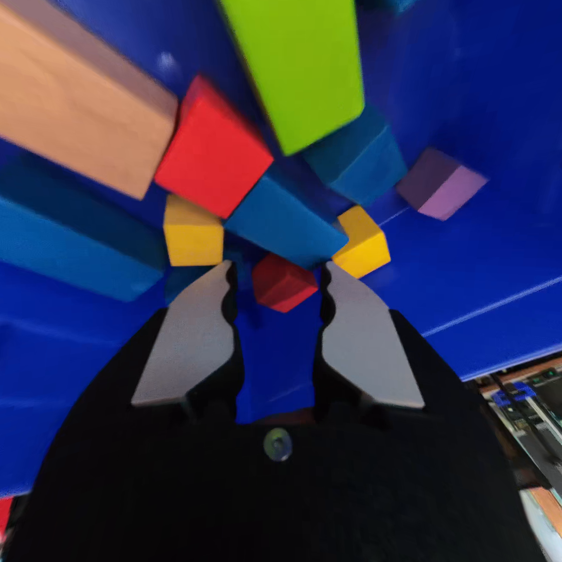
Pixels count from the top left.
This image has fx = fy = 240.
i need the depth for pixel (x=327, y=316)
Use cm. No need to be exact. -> 10 centimeters
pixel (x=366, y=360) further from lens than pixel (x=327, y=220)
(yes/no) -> No
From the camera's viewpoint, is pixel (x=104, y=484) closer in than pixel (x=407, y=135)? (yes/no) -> Yes
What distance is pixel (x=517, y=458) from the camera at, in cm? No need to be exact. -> 98 centimeters
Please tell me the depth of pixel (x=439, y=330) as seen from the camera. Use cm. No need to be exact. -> 12 centimeters
